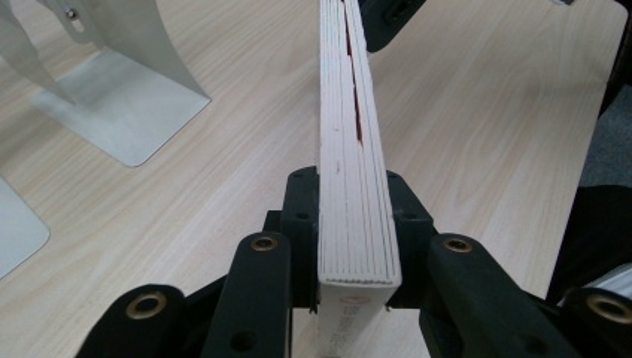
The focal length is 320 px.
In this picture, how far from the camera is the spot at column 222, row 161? 0.239 m
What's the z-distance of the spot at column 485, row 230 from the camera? 0.210 m
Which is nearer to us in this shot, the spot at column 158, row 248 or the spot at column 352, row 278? the spot at column 352, row 278
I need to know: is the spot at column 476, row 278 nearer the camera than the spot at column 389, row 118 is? yes
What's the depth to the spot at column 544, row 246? 0.203 m
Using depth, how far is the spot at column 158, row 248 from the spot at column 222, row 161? 0.073 m
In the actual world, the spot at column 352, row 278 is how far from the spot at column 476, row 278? 0.024 m
